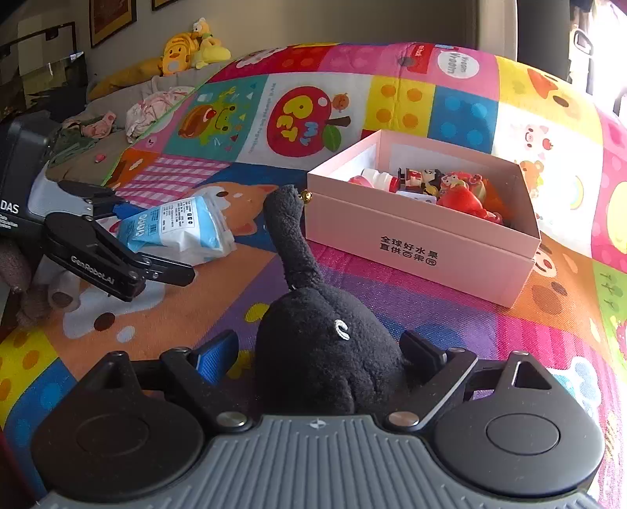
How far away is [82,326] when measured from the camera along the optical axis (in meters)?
0.186

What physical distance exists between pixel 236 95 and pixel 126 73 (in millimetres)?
1492

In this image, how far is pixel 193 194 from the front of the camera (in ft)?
1.224

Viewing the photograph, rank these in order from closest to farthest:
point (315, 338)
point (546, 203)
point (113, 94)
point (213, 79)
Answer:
point (315, 338) → point (546, 203) → point (213, 79) → point (113, 94)

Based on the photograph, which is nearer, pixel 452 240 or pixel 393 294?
pixel 452 240

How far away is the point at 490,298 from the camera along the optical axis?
209 millimetres

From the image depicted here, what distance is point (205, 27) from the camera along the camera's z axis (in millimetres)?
1077

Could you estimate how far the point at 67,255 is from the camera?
12.7cm

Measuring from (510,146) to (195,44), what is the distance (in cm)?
158.5

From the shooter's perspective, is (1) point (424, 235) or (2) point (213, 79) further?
(2) point (213, 79)

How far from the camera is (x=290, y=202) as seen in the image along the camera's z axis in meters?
0.138

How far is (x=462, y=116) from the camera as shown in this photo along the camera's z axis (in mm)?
350

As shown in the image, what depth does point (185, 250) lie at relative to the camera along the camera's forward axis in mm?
222

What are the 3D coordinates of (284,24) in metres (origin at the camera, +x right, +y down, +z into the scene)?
(-0.152, -1.110, 1.010)

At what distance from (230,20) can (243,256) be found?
4.941ft

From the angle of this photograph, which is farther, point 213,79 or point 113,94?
point 113,94

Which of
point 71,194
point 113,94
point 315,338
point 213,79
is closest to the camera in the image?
point 315,338

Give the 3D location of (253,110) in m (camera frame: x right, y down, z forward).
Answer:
(-0.116, -0.280, 0.470)

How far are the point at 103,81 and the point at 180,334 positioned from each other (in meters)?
2.203

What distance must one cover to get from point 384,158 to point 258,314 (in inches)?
11.34

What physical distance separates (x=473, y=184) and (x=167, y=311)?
1.106ft

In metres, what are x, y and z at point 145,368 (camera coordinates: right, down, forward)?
(-0.054, 0.032, 0.075)

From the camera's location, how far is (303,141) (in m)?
0.443
